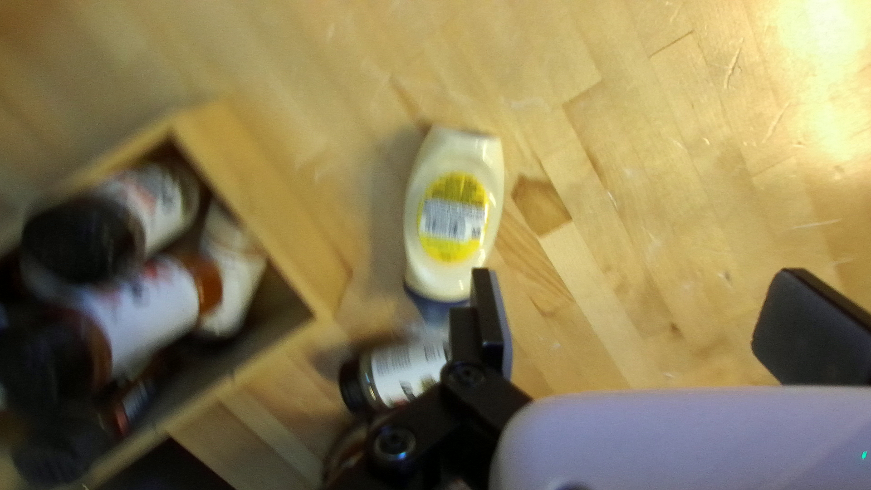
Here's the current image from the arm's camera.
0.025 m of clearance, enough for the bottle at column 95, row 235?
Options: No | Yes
No
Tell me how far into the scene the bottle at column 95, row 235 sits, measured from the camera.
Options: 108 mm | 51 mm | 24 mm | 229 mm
229 mm
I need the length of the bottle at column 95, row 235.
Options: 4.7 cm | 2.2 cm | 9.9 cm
9.9 cm
